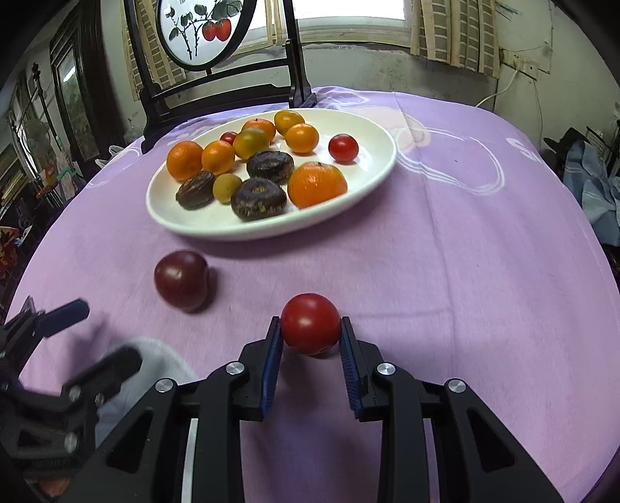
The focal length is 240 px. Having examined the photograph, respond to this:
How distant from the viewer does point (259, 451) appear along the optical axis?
0.09 meters

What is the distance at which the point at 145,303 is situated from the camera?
0.497 ft

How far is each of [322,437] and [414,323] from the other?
0.08 metres

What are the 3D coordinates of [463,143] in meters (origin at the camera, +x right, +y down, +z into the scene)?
(0.200, -0.158, 0.238)

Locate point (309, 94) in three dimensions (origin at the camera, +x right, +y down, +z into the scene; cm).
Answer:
(-0.3, -31.9, 36.7)

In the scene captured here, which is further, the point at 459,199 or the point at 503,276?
the point at 459,199

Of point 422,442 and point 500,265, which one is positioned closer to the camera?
point 422,442

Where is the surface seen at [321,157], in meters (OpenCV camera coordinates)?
(0.011, -0.113, 0.237)

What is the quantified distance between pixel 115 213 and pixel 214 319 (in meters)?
0.25

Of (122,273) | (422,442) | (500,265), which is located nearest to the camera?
(422,442)

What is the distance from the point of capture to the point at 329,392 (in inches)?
4.36

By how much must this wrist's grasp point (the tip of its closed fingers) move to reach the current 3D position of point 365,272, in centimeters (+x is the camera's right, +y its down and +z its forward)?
(3.4, -3.1, 2.4)

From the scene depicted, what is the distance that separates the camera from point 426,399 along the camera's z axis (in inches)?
2.51

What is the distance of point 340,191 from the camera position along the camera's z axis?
15.8 centimetres

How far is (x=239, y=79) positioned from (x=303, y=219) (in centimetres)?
109.6

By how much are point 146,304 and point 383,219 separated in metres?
0.20

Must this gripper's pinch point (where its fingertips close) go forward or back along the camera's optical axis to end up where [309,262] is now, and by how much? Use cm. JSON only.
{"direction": "forward", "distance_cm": 3.3}

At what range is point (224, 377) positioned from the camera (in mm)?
70

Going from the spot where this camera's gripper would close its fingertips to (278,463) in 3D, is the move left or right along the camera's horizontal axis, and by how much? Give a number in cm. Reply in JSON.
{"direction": "left", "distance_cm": 1.8}

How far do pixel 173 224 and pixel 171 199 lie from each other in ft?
0.28

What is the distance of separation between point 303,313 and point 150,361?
0.374ft

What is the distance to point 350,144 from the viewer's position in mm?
209

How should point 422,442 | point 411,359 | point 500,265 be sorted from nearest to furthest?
point 422,442 < point 411,359 < point 500,265

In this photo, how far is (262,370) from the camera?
78 millimetres

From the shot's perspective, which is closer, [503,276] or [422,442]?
[422,442]

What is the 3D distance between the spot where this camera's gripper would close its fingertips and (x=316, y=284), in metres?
0.03

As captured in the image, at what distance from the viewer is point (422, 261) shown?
0.500 ft
